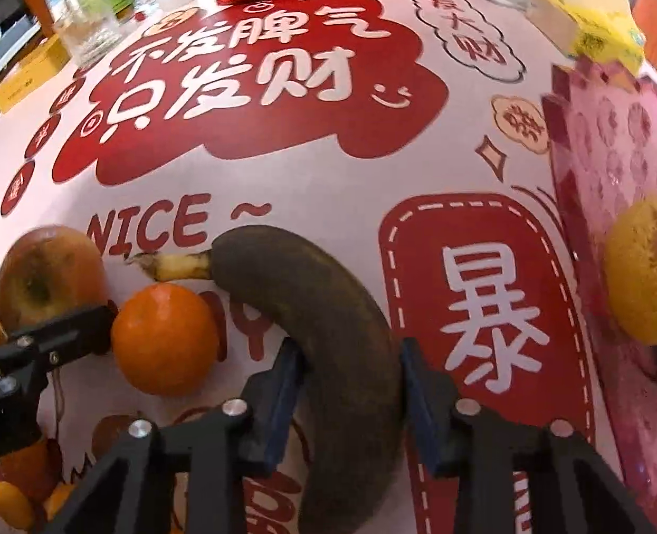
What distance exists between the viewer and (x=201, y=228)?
0.153 meters

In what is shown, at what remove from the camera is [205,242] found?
150 mm

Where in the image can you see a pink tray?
(638, 135)

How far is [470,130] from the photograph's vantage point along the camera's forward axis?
16.9cm

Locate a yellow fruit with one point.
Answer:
[656,267]

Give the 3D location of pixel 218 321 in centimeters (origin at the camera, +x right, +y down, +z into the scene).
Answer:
(-4.8, 2.4, 13.5)

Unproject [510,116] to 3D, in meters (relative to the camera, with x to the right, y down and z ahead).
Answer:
(0.121, -0.101, 0.174)

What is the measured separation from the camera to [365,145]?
16.7cm

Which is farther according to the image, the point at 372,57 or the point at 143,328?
the point at 372,57

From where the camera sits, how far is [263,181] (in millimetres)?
162

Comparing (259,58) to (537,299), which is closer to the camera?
(537,299)

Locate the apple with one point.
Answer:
[48, 267]

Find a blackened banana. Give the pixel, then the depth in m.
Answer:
[326,320], 0.106 m

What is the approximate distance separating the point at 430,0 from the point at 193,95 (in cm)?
27.5

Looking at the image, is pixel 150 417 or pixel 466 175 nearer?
pixel 150 417

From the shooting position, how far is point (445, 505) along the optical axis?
0.099 meters

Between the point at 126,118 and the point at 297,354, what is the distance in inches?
8.97

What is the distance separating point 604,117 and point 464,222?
111 mm

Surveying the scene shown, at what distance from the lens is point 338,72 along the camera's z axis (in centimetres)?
19.6

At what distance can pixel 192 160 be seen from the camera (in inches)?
6.77
